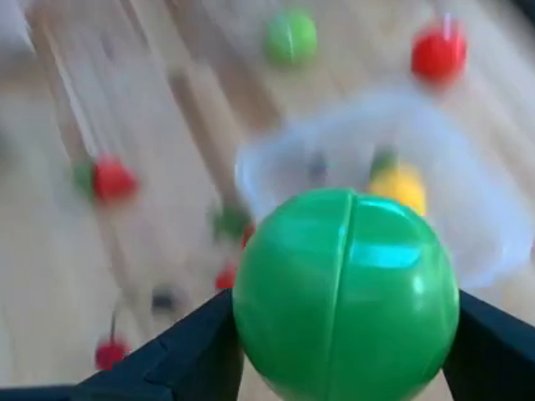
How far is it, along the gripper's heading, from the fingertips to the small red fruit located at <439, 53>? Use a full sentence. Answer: In the pointing direction, the distance still to close between the jaws and the small red fruit located at <439, 53> is 0.351 m.
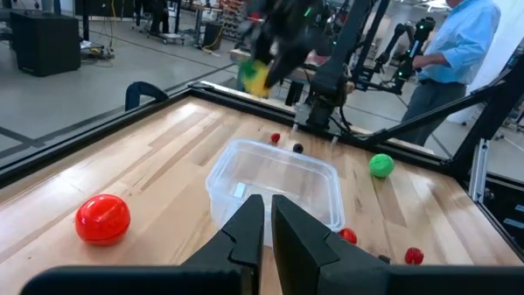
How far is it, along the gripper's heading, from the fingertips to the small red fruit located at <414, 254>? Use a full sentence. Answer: In the pointing direction, the distance still to close between the jaws and the small red fruit located at <414, 254> is 0.216 m.
